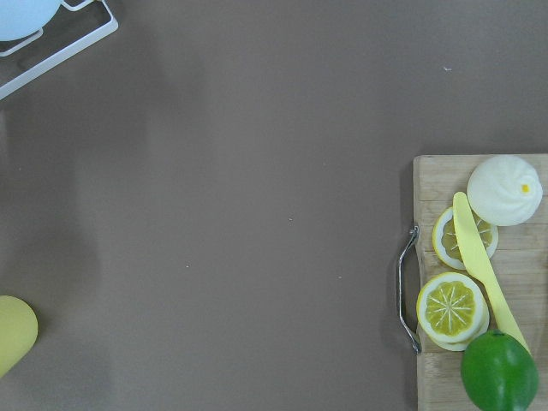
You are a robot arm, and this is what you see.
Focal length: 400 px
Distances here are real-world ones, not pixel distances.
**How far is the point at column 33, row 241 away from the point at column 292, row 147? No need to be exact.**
approx. 24 centimeters

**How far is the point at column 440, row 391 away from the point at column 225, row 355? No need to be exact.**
approx. 19 centimeters

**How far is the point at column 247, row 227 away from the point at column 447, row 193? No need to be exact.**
approx. 18 centimeters

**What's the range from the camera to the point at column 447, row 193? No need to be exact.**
approx. 35 centimeters

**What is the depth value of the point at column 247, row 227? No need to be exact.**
approx. 36 centimeters

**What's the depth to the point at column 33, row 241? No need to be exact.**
approx. 35 centimeters

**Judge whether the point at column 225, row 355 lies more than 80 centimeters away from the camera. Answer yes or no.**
no

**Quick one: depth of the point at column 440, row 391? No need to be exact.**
approx. 35 centimeters

